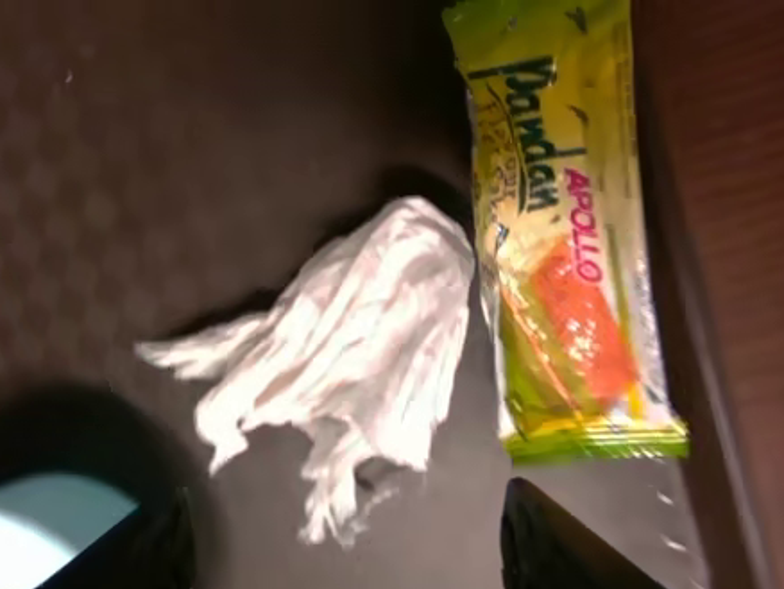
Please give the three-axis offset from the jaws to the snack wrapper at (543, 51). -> right 5.3 cm / up 7.2 cm / forward 9.4 cm
